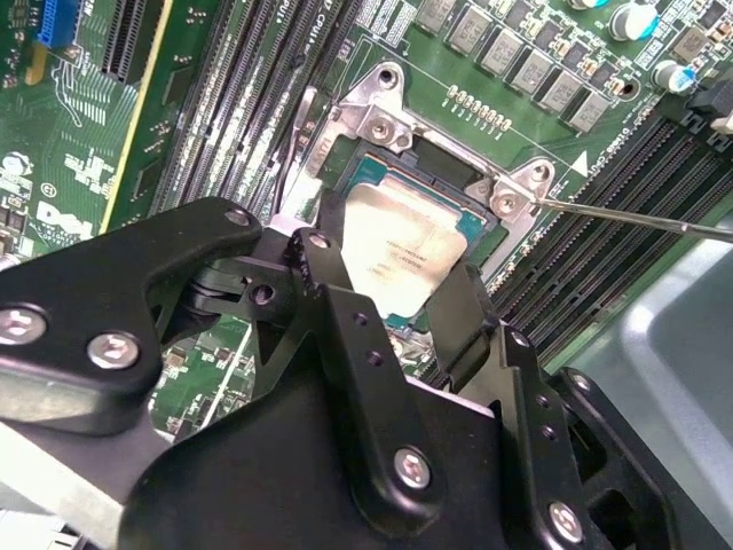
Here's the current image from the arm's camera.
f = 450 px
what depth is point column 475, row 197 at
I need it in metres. 0.147 m.
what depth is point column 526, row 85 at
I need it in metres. 0.126 m.
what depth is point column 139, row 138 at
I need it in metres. 0.114 m.
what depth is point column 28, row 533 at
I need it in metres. 0.217 m.
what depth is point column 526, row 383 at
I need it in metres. 0.097 m.
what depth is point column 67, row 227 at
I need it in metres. 0.162 m.
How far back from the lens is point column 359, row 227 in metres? 0.149 m.
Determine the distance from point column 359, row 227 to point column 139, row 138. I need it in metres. 0.068 m.
